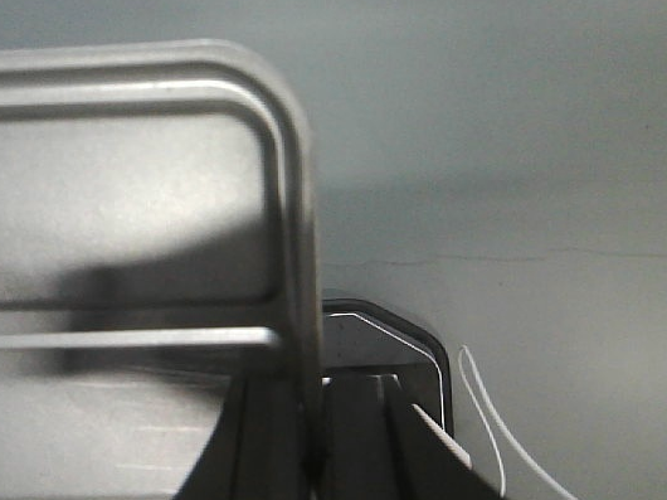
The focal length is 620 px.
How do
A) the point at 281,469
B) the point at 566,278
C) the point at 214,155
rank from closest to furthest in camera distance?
the point at 281,469, the point at 214,155, the point at 566,278

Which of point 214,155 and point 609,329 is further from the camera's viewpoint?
point 609,329

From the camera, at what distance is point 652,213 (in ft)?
3.405

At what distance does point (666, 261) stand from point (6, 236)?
1.081 metres

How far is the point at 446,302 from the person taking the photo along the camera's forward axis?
0.937m

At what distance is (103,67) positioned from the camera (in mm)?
114

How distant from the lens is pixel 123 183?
0.122 meters

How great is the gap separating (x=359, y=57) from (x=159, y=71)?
2.931 ft

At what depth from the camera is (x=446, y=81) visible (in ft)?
3.096

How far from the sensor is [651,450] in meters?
1.130

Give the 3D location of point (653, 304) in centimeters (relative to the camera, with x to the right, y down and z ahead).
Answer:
(50.8, 8.6, 102.0)

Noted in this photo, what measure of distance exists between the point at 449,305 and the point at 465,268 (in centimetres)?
6.1

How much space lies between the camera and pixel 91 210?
12.2 centimetres

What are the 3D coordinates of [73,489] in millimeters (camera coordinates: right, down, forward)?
(-57, 53, 136)

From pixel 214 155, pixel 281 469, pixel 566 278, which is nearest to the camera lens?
pixel 281 469

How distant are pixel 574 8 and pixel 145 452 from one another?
998mm

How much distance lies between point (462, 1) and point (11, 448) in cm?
96.5

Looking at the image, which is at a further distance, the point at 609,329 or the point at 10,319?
the point at 609,329

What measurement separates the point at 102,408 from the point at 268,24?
1.153 m

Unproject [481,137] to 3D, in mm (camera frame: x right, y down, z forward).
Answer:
(220, -167, 940)

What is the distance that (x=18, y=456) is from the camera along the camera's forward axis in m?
0.133

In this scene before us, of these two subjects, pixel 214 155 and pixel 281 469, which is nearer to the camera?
pixel 281 469

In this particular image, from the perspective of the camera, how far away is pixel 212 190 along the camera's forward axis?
12.2 centimetres
